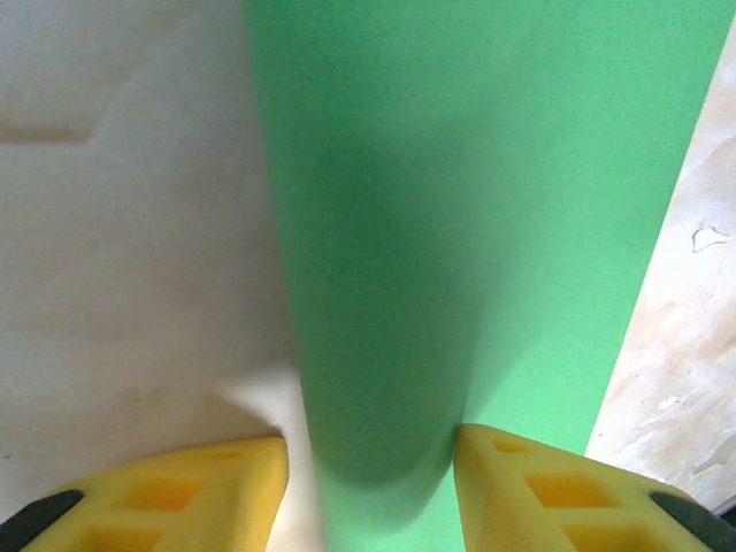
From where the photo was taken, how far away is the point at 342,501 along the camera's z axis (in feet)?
0.33

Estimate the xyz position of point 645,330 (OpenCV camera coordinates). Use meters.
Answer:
(0.079, 0.014, 0.124)

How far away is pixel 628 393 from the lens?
141mm

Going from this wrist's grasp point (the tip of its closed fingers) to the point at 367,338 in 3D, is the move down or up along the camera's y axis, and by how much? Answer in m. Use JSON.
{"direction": "up", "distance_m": 0.024}

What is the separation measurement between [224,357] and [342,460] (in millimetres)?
37

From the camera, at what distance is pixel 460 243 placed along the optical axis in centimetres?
8.0

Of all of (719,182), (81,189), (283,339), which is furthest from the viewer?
(719,182)

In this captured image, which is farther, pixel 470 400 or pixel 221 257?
pixel 470 400

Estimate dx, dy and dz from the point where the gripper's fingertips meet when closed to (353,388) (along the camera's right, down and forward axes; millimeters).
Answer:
(-2, -14, -9)

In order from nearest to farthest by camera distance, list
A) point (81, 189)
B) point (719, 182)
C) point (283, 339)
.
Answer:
point (81, 189) → point (283, 339) → point (719, 182)

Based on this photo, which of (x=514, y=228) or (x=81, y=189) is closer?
(x=81, y=189)

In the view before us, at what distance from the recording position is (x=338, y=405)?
0.09 meters

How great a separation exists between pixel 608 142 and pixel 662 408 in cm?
12.2

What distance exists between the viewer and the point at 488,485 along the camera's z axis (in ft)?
0.24

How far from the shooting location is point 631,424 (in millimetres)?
155

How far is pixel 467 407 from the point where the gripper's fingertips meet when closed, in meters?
0.03

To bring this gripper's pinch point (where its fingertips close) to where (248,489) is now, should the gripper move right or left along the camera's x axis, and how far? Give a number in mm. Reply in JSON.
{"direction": "left", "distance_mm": 19}

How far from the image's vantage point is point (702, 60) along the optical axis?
81 mm

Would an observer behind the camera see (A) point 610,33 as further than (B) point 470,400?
No

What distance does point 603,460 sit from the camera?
16.0 cm

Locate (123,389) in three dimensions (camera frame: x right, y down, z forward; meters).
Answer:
(-0.036, 0.017, 0.068)

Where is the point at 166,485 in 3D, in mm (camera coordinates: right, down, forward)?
(-31, 33, 72)

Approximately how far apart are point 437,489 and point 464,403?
0.99 inches

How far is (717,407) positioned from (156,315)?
0.21 meters

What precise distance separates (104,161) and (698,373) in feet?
0.61

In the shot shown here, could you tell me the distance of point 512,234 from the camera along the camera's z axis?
8.4cm
